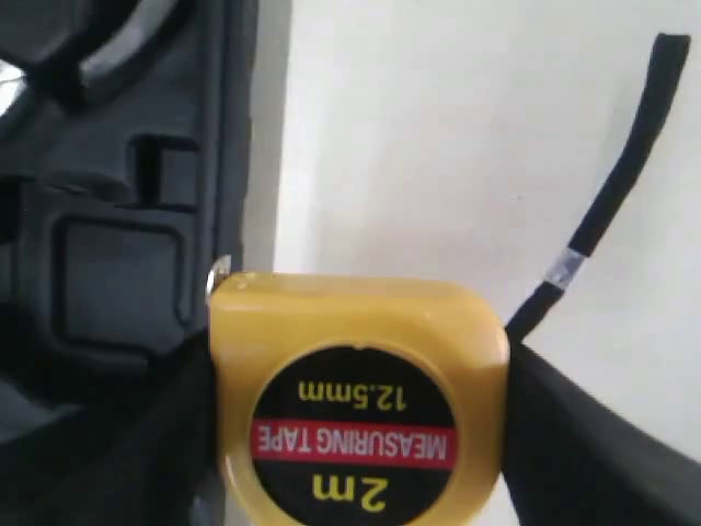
In terms of distance to the camera, between the tape measure at <356, 374> and the surface at <356, 63> the larger belongs to the surface at <356, 63>.
The vector from the tape measure at <356, 374> to the surface at <663, 69> has a length of 0.130 metres.
The surface at <538, 335> appears at a camera distance of 0.173 metres.
Measured from the camera, the surface at <574, 123> is 0.161 metres away.
